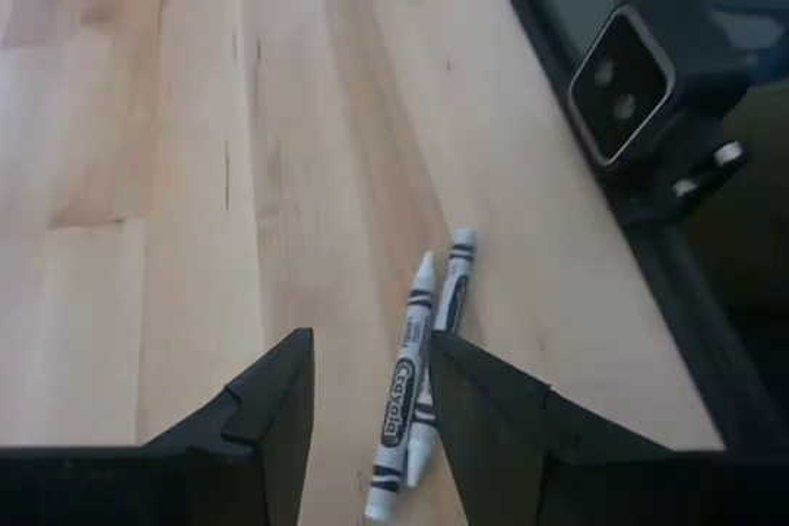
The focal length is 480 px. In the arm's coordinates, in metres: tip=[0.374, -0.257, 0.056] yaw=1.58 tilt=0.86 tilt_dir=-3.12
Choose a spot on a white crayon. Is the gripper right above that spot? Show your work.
White crayon: at (402, 396)
Spot straight below the gripper: (364, 405)
Offset right in the picture ≈ 0.012 m
Offset up in the picture ≈ 0.001 m
Picture right, in the arm's axes = (cos(yaw), sin(yaw)) = (cos(1.58), sin(1.58)) = (-0.009, 1.000)
Picture up, in the arm's axes = (-sin(yaw), cos(yaw)) = (-1.000, -0.009)
Move = offset right × picture right + offset up × picture up = 0.012 × (-0.009, 1.000) + 0.001 × (-1.000, -0.009) = (-0.001, 0.012) m
Target = tip + move = (0.374, -0.257) + (-0.001, 0.012) = (0.373, -0.245) m
Length of the move = √((-0.001)² + 0.012²) = 0.012 m
Lined up (within 0.02 m)? 0.012 < 0.02, so yes
